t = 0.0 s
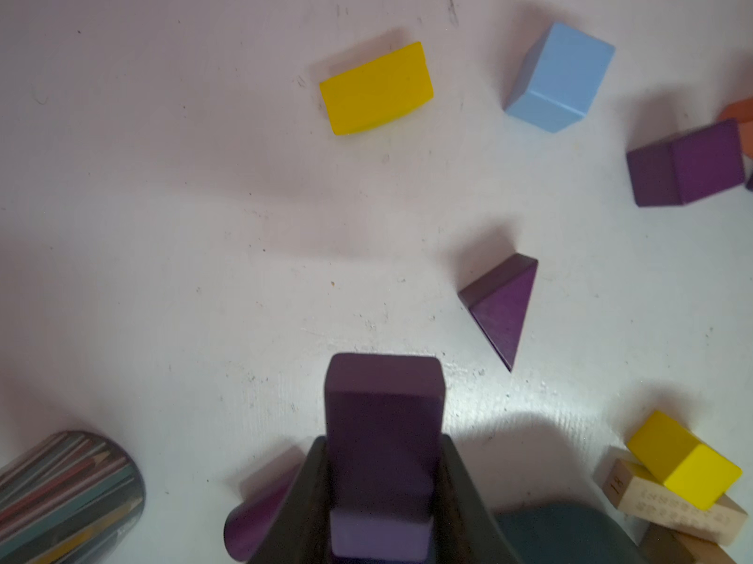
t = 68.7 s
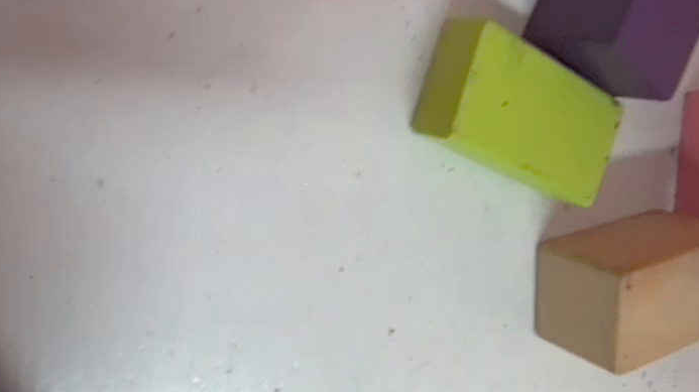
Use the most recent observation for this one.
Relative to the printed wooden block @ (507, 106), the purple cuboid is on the right in the image.
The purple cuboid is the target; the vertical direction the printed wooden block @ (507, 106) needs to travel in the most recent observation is up.
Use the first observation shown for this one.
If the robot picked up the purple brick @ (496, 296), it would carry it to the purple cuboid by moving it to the right in the frame.
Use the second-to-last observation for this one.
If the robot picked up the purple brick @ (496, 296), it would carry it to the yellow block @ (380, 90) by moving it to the left in the frame.
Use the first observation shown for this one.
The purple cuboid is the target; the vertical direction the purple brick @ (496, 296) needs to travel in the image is up.
